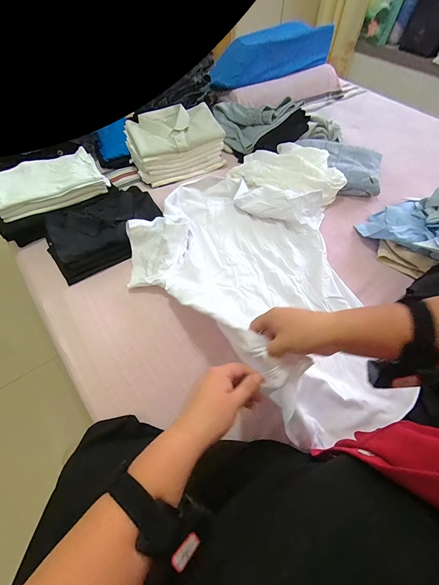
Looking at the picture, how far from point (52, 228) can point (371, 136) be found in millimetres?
1364

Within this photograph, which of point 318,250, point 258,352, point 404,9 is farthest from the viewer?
point 404,9

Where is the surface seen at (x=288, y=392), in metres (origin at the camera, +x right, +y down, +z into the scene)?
(0.092, 0.132, 0.359)

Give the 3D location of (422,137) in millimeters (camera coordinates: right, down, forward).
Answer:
(850, -651, 1137)

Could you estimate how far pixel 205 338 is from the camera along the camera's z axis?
1.983ft

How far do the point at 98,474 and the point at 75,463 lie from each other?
0.046 metres

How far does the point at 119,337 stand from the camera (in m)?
0.615

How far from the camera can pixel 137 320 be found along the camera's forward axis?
0.634 metres

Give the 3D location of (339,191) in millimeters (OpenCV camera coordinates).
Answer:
(373, -316, 843)

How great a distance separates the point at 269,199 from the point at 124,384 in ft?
1.970

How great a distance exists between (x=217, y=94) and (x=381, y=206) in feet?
2.592

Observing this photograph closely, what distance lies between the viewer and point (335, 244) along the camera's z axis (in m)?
0.769

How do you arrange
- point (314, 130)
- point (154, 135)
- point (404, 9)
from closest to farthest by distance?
point (154, 135), point (314, 130), point (404, 9)

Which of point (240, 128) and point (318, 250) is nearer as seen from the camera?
point (318, 250)

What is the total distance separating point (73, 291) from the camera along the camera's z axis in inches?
26.57

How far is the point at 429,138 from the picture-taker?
1123 millimetres

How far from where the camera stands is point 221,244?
750 millimetres

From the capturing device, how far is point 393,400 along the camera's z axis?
0.517 metres

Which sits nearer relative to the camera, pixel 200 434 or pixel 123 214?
pixel 200 434

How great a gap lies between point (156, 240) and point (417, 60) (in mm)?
2127

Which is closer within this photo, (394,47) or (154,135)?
(154,135)

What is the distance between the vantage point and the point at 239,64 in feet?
3.432

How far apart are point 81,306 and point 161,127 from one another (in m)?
0.617
